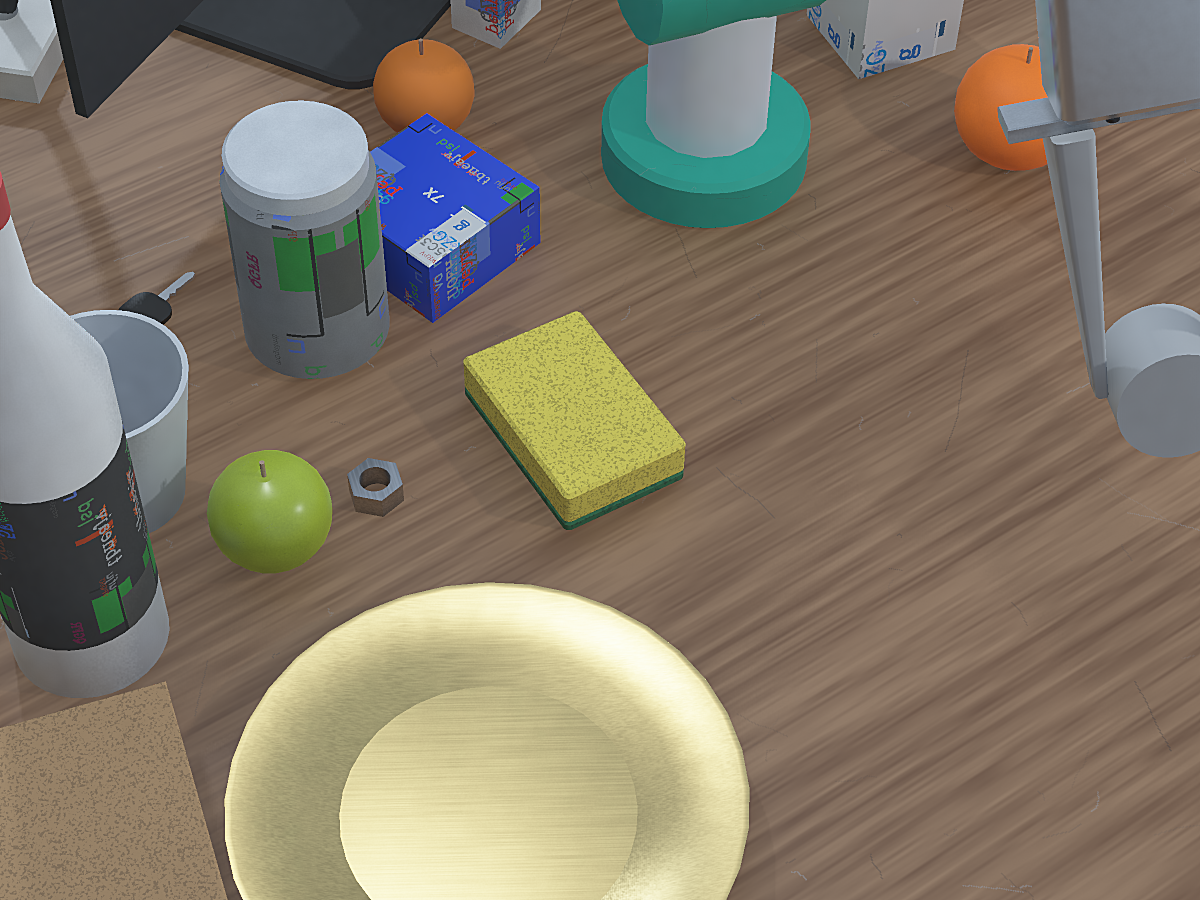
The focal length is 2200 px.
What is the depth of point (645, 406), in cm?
114.3
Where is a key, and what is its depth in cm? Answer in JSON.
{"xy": [156, 302], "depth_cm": 122.2}
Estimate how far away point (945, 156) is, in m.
1.310
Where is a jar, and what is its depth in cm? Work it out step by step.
Position in the image: (305, 238)
Opposite edges: (287, 101), (326, 377)
Span in the image = √((326 - 287)² + (377 - 101)²) = 279 px
Physical span ≈ 15.0 cm
Depth = focal length · physical span / span in the image = 2200 · 15.0 / 279 = 118.3 cm
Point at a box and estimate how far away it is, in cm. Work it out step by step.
Position in the image: (449, 216)
Opposite edges: (389, 139), (492, 278)
Span in the image = √((492 - 389)² + (278 - 139)²) = 173 px
Physical span ≈ 9.9 cm
Depth = focal length · physical span / span in the image = 2200 · 9.9 / 173 = 125.9 cm
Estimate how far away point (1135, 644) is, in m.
1.085
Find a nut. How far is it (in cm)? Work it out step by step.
Position in the image: (375, 476)
Opposite edges: (367, 458), (384, 515)
Span in the image = √((384 - 367)² + (515 - 458)²) = 59 px
Physical span ≈ 3.2 cm
Depth = focal length · physical span / span in the image = 2200 · 3.2 / 59 = 119.3 cm
